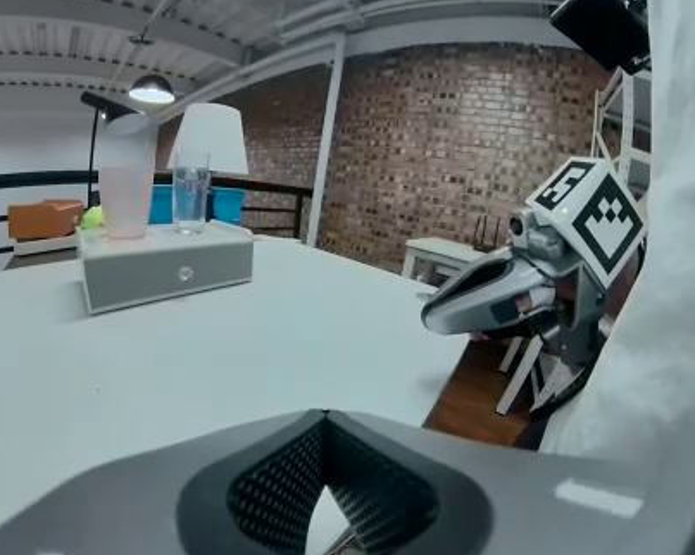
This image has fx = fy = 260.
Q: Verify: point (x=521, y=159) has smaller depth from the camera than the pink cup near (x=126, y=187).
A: No.
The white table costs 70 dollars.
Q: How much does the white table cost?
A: 70 dollars
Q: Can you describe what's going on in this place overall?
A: A gripper's jaws reach in over a white table, where a grey box with a knob sits with cups on or around it. On the right is another gripper device carrying a cube with black and white markers. Behind them are a brick wall, a black railing and a ceiling with exposed beams and pipes.
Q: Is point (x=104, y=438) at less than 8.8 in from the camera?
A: Yes.
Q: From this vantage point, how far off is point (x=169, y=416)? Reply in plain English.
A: From the lens, point (x=169, y=416) is about 5.6 in away.
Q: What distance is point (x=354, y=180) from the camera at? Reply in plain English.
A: Seen from the camera, point (x=354, y=180) lies at a depth of 93.8 in.
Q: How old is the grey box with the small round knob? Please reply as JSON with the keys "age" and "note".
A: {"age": null, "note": "The photo doesn't show how old the box is."}
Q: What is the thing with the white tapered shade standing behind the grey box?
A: A lamp
